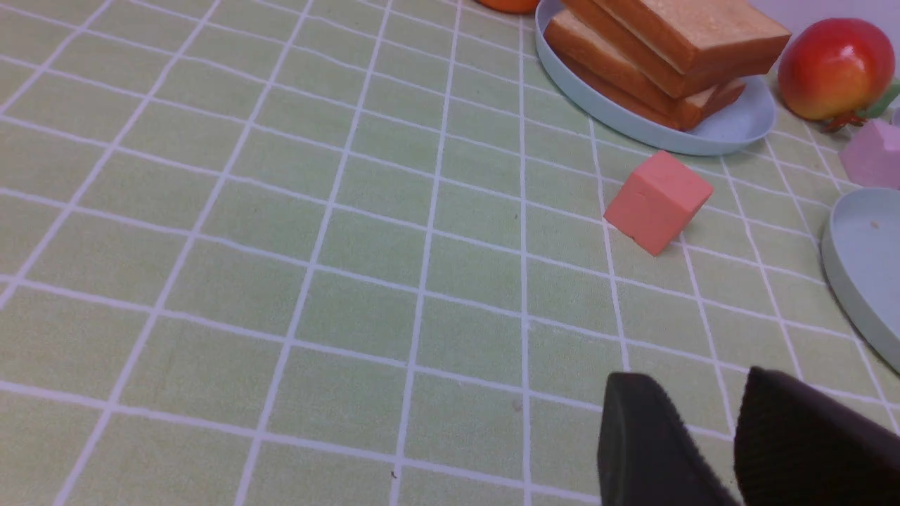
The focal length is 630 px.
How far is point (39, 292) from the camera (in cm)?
22.7
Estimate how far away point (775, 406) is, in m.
0.11
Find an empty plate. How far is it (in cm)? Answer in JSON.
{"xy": [864, 261], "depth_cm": 42.2}
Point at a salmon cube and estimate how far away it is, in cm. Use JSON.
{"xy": [659, 200], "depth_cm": 33.4}
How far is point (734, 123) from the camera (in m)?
0.47
